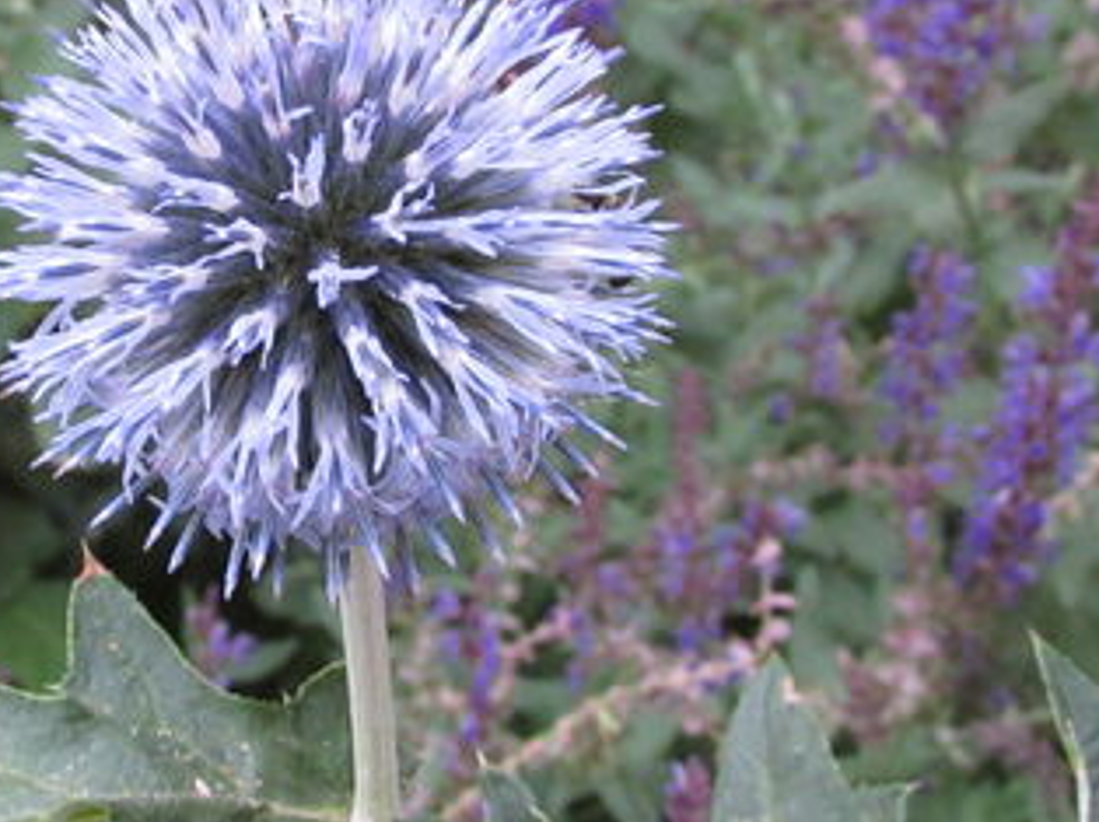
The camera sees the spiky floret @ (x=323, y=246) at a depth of 10 in.
